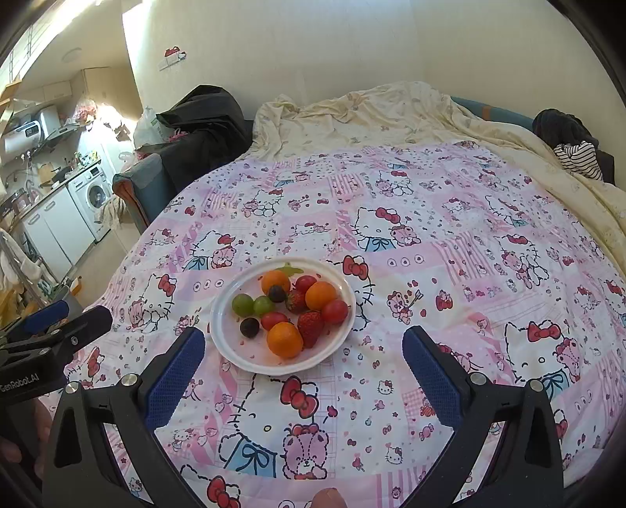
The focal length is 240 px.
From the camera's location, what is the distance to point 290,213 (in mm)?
524

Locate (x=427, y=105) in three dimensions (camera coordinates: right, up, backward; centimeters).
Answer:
(71.3, 88.9, -104.2)

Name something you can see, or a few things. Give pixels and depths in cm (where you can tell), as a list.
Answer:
- rumpled cream floral sheet [391, 113]: 111.5 cm
- pink-and-white cartoon-cat patterned quilt [411, 242]: 37.0 cm
- striped garment [581, 158]

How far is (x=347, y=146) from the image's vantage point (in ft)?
2.868

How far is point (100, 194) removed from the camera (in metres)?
2.000

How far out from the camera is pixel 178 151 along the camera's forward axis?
2.290 feet

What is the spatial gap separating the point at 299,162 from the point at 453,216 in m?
0.572

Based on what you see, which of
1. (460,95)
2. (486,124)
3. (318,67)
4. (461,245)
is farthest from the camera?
(318,67)

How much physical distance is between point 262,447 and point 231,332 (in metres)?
0.168

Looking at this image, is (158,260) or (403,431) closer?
(403,431)

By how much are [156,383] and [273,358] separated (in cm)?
22.5

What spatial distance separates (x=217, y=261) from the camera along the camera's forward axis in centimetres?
40.7

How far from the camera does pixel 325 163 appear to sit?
73.7 cm

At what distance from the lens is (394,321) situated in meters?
0.286

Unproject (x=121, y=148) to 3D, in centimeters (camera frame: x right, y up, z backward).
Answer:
(-234.8, 144.0, -221.7)

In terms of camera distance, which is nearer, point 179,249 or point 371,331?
point 371,331

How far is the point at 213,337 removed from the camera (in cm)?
28.6

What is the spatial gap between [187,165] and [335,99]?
98.6cm
